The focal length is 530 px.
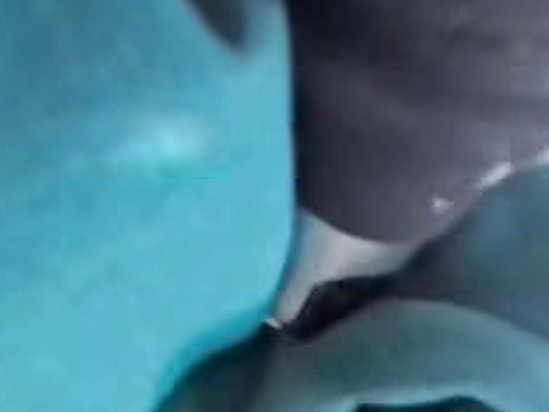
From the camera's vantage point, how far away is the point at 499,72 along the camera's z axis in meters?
0.06

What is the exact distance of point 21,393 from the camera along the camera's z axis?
6.1 centimetres

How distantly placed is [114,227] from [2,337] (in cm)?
1.7

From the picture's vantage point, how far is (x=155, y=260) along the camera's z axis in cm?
6.2

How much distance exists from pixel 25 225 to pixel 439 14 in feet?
0.16

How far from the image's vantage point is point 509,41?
2.42 inches

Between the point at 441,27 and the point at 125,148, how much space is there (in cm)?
3.8

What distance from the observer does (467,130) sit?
0.07 m

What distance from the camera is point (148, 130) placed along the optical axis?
2.04 inches

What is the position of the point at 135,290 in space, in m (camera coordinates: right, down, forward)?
(-0.017, 0.010, 0.063)

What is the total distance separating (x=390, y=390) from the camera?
0.227 feet

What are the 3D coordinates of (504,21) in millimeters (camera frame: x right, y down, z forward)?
(26, -21, 60)

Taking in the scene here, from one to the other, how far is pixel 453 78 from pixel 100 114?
41 mm

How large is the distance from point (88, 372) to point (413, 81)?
53mm

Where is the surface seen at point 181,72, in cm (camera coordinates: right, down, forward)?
(-0.9, -1.3, 5.2)

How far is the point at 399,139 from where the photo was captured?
6.6 cm

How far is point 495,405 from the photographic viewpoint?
71mm
